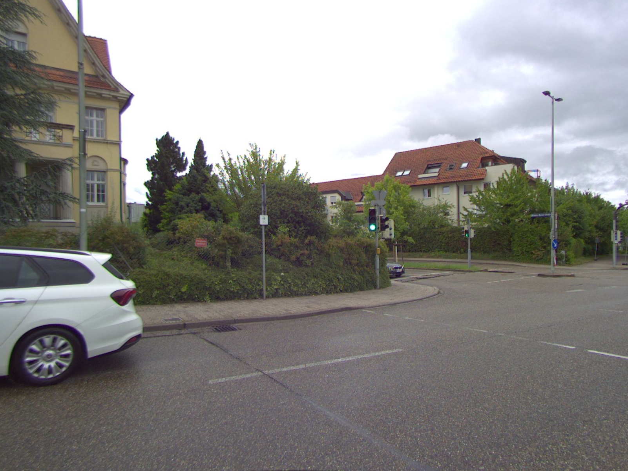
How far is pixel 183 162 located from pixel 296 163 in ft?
29.2

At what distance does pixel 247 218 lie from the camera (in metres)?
13.0

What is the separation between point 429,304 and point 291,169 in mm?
8944

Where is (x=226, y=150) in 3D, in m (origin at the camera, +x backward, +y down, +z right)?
(-17.18, -3.67, -3.94)

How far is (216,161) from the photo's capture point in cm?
1679

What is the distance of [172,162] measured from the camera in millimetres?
22541

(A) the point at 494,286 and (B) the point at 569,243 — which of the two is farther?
(B) the point at 569,243

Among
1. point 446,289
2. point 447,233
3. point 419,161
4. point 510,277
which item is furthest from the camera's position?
point 419,161

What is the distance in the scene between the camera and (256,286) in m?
10.6

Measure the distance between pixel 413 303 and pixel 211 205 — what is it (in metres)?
12.2

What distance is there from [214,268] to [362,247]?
6.19m

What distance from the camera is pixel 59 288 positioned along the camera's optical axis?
13.7ft

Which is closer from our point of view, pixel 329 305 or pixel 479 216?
pixel 329 305

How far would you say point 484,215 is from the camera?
122 ft

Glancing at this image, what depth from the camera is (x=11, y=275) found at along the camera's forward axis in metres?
4.03

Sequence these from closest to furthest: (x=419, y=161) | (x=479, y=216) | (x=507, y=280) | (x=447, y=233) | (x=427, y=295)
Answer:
1. (x=427, y=295)
2. (x=507, y=280)
3. (x=479, y=216)
4. (x=447, y=233)
5. (x=419, y=161)

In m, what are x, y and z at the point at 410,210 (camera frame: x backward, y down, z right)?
(-45.31, -2.71, 11.17)

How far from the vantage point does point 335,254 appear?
46.5 ft

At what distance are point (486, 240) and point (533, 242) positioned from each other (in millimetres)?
3955

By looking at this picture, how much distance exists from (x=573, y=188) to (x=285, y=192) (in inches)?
1974

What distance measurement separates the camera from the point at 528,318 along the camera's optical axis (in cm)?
828

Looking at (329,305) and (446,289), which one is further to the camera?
(446,289)

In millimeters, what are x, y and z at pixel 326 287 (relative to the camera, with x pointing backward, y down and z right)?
(-12248, 1585, 396)
